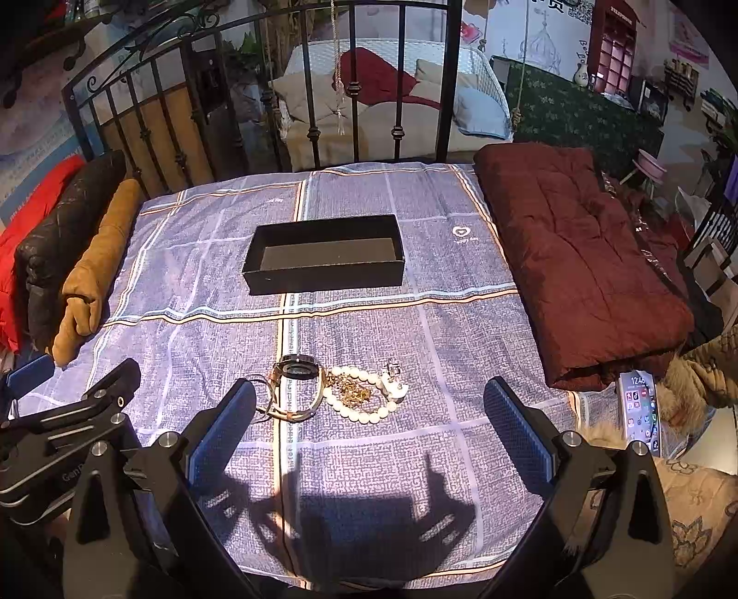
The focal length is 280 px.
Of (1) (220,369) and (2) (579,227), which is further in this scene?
(2) (579,227)

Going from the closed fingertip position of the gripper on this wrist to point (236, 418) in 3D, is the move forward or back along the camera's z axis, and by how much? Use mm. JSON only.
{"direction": "back", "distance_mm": 41}

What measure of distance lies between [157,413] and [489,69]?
1.883m

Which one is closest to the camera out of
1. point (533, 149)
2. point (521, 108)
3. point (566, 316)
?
point (566, 316)

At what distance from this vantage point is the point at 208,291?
34.5 centimetres

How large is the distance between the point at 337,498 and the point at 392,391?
11.2 cm

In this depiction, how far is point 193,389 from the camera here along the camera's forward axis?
0.826ft

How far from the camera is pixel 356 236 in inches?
15.74

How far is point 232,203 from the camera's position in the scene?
0.479 m

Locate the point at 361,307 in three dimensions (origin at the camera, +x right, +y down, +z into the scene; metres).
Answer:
(-0.007, 0.011, 0.332)

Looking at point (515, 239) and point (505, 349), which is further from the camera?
point (515, 239)

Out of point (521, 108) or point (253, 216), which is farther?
point (521, 108)

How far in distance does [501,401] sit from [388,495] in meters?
0.163

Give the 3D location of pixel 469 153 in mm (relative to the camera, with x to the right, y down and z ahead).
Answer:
(455, -648, 1094)

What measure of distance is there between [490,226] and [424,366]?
0.263m

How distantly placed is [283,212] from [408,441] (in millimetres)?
402

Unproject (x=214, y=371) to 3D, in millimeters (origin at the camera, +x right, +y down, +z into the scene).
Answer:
(-166, 79, 268)

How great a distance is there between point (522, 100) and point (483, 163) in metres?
1.772

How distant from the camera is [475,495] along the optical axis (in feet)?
0.604

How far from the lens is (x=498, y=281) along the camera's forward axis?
0.344 m

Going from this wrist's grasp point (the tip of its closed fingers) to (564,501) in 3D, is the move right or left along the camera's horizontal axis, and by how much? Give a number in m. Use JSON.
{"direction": "right", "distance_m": 0.043}

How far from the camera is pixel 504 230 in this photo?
14.74 inches

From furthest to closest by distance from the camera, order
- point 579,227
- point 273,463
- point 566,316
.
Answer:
point 579,227, point 566,316, point 273,463

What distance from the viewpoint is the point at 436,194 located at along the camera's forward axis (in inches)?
18.67

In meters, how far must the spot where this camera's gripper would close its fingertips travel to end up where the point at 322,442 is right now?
0.139

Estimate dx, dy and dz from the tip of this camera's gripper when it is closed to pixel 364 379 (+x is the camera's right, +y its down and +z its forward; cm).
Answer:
(-0.4, 4.3, 13.7)

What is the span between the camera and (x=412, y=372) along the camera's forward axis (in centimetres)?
26.9
